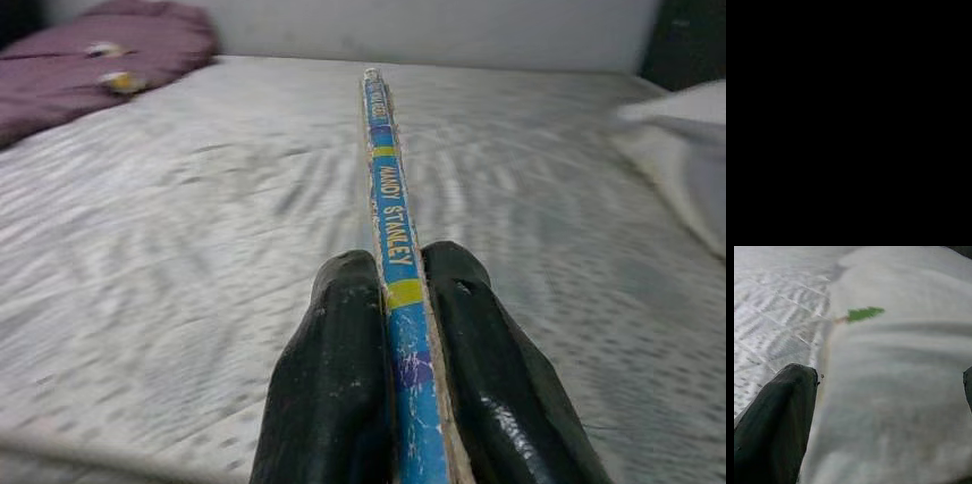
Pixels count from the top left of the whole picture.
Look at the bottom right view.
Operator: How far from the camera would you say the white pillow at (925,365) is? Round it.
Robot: 10 inches
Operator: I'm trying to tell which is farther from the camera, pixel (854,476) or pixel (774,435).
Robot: pixel (854,476)
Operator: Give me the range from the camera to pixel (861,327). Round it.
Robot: 12 inches
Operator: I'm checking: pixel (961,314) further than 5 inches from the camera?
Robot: yes
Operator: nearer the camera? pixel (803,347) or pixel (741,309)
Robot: pixel (803,347)
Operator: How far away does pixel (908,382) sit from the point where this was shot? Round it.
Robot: 10 inches
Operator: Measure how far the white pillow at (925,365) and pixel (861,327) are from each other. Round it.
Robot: 3 inches
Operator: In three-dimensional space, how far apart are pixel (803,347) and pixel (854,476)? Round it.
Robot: 12 inches
